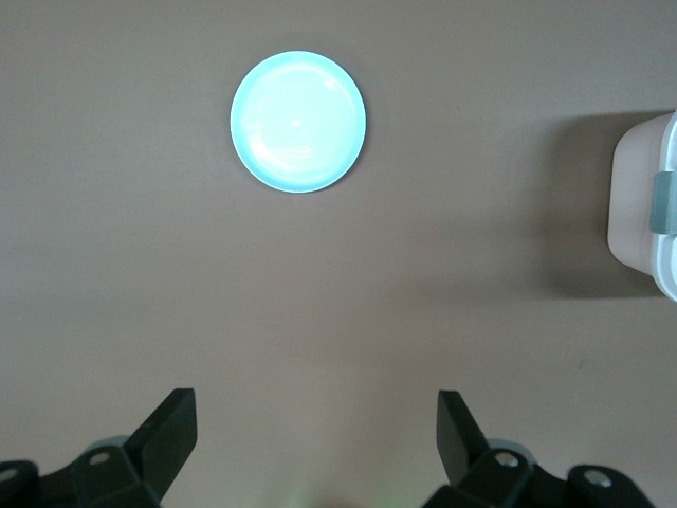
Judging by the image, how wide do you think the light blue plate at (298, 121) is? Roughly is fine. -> 19 centimeters
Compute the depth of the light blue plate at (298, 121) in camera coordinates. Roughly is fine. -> 57 centimeters
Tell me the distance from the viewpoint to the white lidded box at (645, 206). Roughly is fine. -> 47 centimeters
